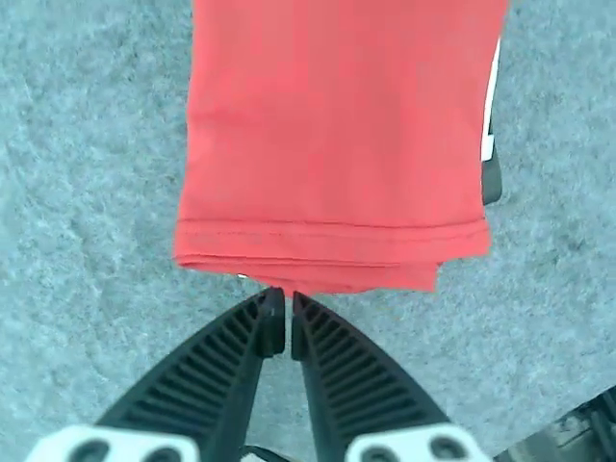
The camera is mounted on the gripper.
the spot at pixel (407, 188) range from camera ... 22 centimetres
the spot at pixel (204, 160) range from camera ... 21 centimetres
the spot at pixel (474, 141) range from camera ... 22 centimetres
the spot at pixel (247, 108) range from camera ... 21 centimetres
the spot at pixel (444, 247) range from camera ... 22 centimetres
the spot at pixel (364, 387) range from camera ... 9 centimetres
